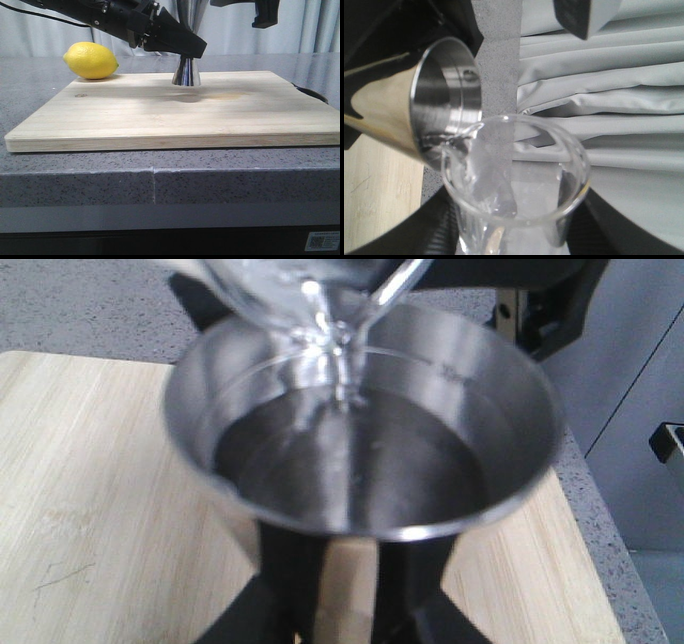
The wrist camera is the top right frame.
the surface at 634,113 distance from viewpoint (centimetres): 49.6
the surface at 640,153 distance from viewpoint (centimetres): 49.2
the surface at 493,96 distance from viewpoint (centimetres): 48.6
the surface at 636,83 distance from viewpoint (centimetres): 48.9
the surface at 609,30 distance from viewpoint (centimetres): 54.8
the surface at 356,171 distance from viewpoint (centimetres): 21.5
